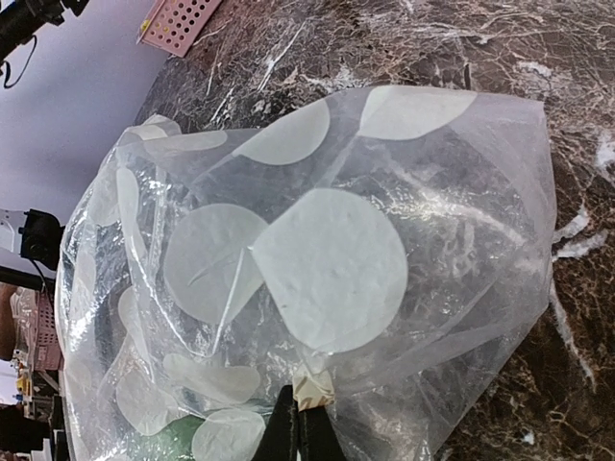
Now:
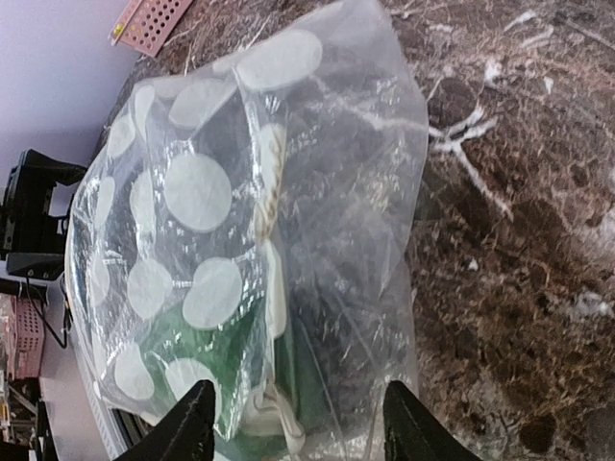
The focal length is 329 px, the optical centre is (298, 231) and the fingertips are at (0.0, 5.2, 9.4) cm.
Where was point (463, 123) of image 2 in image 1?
[559, 232]
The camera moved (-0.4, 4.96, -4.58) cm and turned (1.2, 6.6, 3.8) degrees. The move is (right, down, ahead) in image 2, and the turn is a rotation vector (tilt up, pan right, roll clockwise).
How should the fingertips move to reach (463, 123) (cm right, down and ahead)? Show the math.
In image 1: (559, 232)
Lens distortion: too large to triangulate
Estimated depth ≈ 14.1 cm
Right of the camera ≈ 8.0 cm
Down from the camera ≈ -5.3 cm
Offset = (right, down, depth) - fingertips = (8.0, -5.3, 14.1) - (0.0, 5.2, 9.4) = (8.0, -10.5, 4.7) cm
Would closing now pinch that exact spot? no
